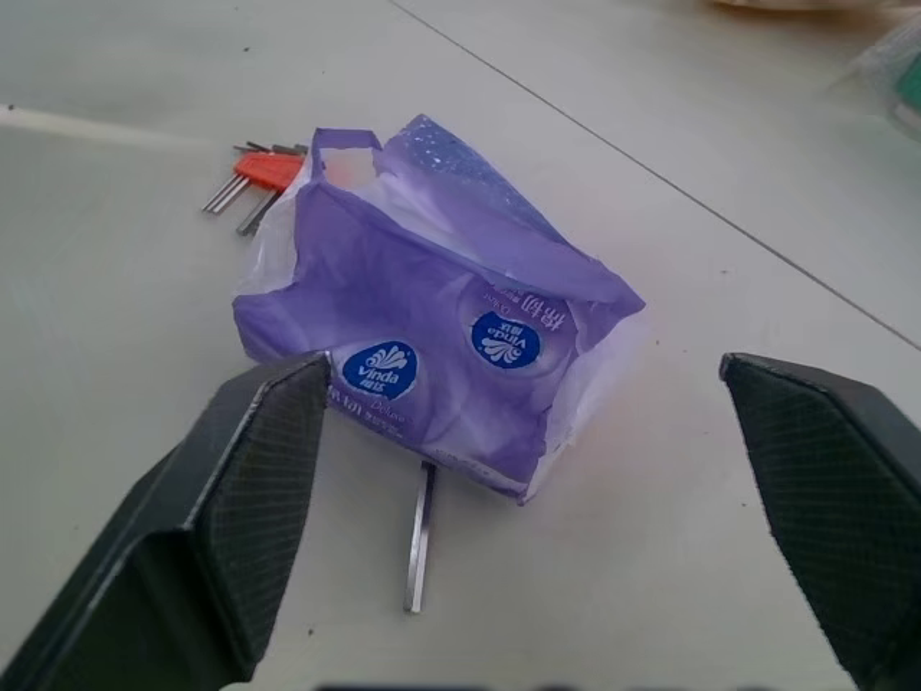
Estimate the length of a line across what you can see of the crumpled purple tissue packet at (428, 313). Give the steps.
Actual span ~ 10.3 cm
Edges: (364, 424), (506, 180)
Span in pixels = sqrt((506 - 364)**2 + (424 - 180)**2) = 282 px
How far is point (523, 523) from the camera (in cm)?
18.7
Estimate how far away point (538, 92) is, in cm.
35.5
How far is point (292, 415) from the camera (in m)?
0.08
